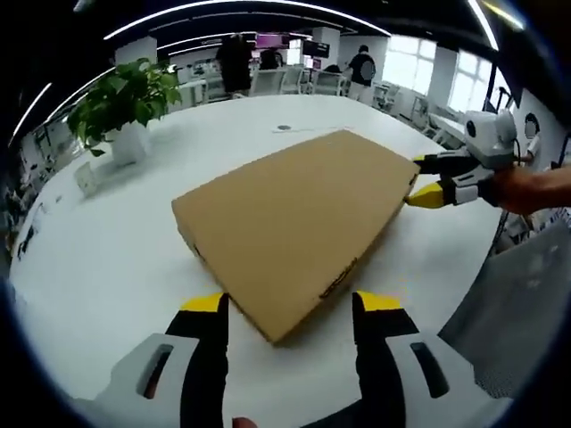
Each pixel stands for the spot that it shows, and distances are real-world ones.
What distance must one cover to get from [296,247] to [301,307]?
43 mm

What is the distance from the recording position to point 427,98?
3260 mm

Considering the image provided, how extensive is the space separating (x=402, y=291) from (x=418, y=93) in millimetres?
5500

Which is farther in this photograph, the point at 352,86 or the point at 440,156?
the point at 352,86

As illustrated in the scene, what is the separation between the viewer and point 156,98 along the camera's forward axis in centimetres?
33.7

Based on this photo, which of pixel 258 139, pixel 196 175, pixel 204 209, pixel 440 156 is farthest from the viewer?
pixel 258 139

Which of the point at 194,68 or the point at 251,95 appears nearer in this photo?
the point at 251,95

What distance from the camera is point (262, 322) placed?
0.095 meters

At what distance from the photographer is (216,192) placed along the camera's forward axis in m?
0.159

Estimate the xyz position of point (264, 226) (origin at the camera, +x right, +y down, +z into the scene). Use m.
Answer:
(-0.021, 0.010, 0.139)

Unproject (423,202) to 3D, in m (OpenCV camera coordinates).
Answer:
(0.153, -0.012, 0.182)

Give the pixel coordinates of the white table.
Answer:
(107, 259)

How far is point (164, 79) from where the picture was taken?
34.1 cm

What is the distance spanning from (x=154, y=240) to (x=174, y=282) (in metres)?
0.086

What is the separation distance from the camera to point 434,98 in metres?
3.098

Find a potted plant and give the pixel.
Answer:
[125,102]

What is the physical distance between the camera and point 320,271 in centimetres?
12.1

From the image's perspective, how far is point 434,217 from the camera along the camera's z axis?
29.2 centimetres

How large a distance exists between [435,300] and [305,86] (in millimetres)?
3614
